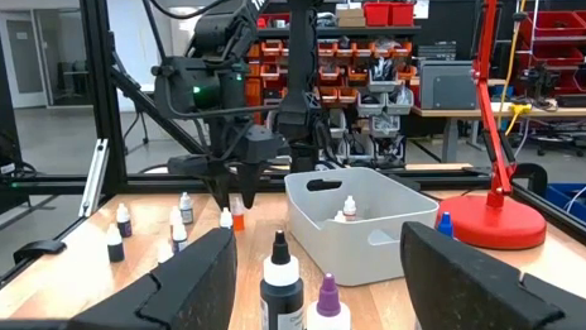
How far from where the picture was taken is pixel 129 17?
4736 millimetres

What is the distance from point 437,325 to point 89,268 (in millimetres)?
502

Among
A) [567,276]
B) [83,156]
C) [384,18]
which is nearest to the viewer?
[567,276]

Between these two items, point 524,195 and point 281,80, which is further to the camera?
point 281,80

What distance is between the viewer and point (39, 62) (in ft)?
15.66

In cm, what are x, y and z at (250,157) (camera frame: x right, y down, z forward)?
(-5.6, -1.0, 53.6)

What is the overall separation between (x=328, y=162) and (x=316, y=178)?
15.4 centimetres

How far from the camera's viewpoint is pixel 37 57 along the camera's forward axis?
476.2 cm

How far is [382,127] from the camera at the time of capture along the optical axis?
234.4 centimetres

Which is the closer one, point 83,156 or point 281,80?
point 281,80

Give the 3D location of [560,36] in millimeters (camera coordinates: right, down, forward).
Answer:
(2284, -1103, 3533)

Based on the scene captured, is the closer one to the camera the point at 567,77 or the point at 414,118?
the point at 414,118

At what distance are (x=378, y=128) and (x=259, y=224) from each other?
1.82 m

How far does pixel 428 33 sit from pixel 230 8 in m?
4.59

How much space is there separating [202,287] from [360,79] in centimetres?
236.4

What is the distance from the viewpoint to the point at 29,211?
2971 millimetres

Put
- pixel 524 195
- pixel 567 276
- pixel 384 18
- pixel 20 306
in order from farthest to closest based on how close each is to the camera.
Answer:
pixel 384 18 → pixel 524 195 → pixel 567 276 → pixel 20 306

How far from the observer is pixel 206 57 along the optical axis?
0.53m

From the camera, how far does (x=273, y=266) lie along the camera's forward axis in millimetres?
311

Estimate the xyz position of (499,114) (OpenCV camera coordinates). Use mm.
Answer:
(1112, -273, 2225)

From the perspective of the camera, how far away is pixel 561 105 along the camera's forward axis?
2.46m

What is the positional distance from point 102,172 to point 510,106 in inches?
89.02

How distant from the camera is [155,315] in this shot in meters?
0.06
